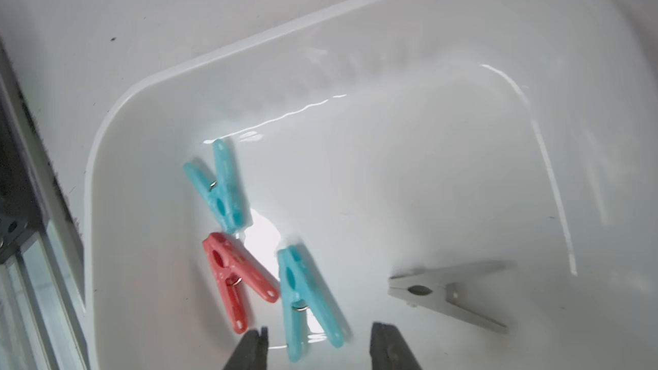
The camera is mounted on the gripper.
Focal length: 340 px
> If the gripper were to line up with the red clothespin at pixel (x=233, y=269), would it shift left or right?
Left
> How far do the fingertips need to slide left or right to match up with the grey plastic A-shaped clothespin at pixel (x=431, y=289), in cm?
6.8 centimeters right
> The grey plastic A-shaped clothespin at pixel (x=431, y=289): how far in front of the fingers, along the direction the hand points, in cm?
Approximately 6.5 centimeters
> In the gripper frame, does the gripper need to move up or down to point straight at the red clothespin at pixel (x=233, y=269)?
Down
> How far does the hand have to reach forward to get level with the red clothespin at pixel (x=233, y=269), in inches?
Approximately 3.4 inches
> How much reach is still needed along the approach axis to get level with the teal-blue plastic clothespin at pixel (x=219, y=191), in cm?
Approximately 11.7 centimeters
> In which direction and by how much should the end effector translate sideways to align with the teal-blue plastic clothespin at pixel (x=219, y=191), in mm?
48 millimeters left
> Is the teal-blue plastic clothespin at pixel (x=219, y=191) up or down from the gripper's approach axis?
Down
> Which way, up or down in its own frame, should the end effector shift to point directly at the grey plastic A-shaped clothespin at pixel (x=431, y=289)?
Down
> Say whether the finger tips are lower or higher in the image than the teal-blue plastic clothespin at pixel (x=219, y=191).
Lower
